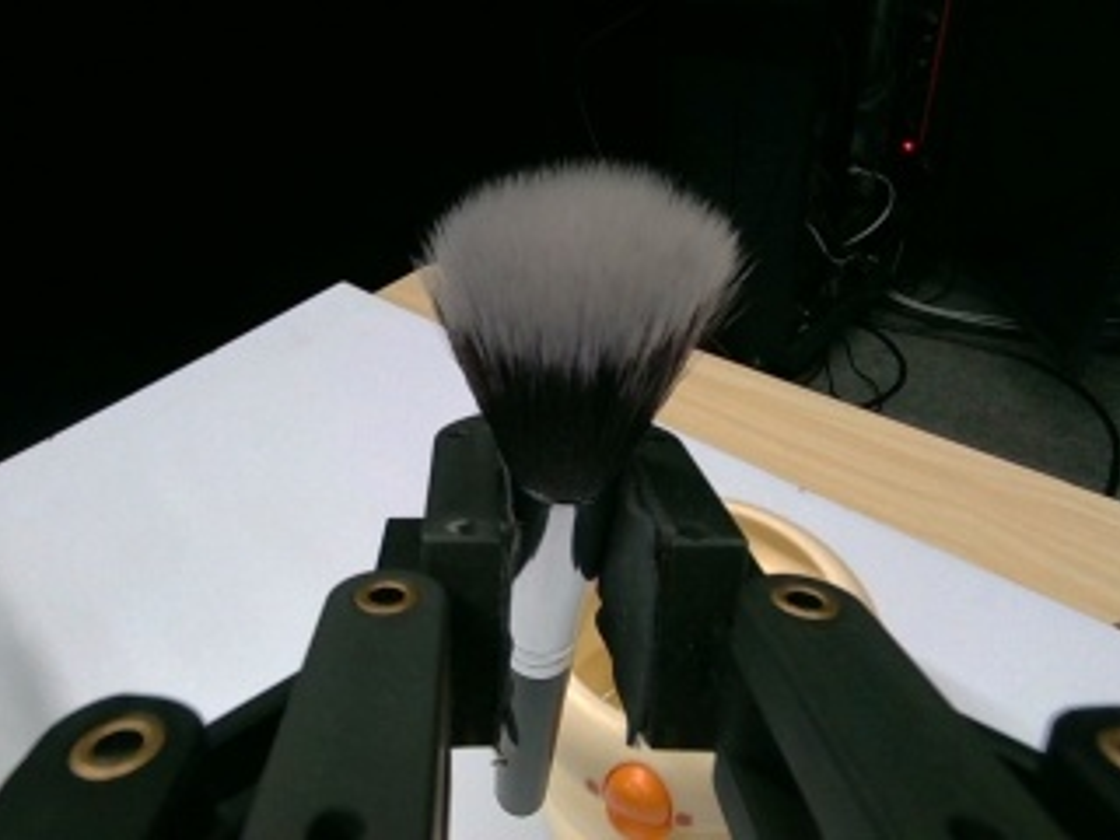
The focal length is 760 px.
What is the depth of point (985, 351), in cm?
144.3
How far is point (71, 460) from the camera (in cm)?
49.0
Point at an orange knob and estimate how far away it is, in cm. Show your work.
Pixel: (638, 796)
Edges: (603, 801), (670, 801)
Size in pixels = 670 - 603 = 67 px
Real size ≈ 1.6 cm
Depth = focal length * real size / size in pixels = 760 * 1.6 / 67 = 18.1 cm
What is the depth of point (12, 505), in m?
0.46
